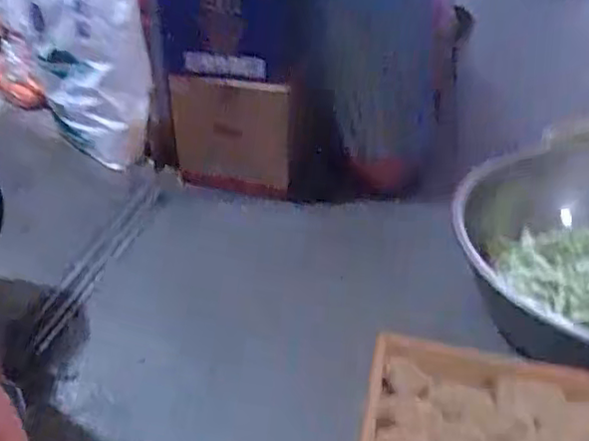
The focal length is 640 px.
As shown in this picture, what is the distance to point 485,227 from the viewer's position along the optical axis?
4.368 feet

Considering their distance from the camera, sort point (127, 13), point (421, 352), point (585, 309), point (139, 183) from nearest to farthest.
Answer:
1. point (421, 352)
2. point (585, 309)
3. point (127, 13)
4. point (139, 183)

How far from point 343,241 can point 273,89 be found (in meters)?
0.343

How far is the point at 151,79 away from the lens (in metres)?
1.503

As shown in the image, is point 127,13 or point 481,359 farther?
point 127,13

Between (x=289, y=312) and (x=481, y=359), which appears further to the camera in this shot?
(x=289, y=312)

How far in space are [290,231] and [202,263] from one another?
196 mm

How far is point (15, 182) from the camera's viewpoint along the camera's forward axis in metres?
1.653

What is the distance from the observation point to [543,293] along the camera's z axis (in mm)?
1157

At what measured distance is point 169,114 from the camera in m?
1.511

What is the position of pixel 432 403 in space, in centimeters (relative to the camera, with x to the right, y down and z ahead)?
(11.5, 15.5, 55.5)

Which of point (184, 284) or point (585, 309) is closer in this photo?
point (585, 309)

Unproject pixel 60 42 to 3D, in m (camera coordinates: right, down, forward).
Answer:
(-0.560, -0.426, 1.495)

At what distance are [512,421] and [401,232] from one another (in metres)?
0.642

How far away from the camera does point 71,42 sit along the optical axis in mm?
1455

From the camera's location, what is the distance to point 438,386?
56.5cm

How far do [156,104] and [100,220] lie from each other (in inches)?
12.25

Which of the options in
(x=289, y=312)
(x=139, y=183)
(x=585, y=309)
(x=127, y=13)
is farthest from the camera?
(x=139, y=183)

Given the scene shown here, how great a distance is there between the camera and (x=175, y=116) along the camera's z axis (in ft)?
4.915

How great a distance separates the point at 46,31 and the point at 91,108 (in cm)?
20.8

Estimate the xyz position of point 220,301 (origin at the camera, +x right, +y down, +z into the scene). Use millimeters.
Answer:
(-150, 163, 1287)

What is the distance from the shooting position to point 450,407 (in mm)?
548

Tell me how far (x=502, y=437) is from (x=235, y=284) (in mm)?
826
